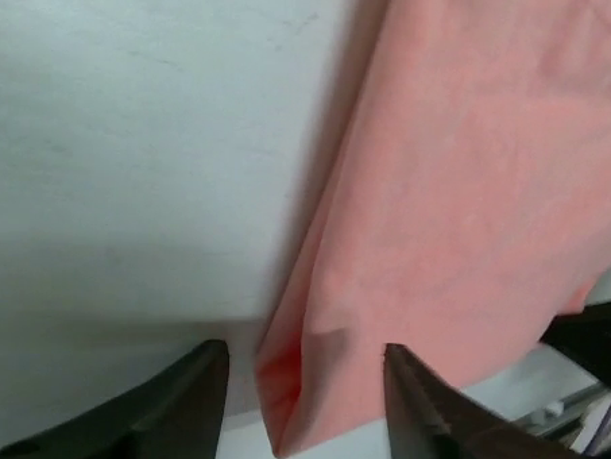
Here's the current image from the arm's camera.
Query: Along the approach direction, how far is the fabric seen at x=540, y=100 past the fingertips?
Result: 9.2 centimeters
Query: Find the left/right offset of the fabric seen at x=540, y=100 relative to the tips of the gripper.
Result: right 8.3 centimeters
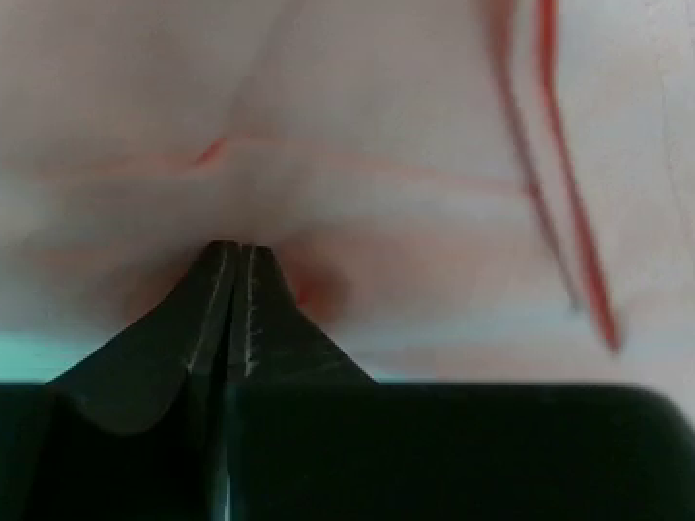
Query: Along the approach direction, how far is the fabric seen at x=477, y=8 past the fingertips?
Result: 2.1 centimeters
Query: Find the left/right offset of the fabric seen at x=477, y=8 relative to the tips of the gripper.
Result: right 4.1 centimeters
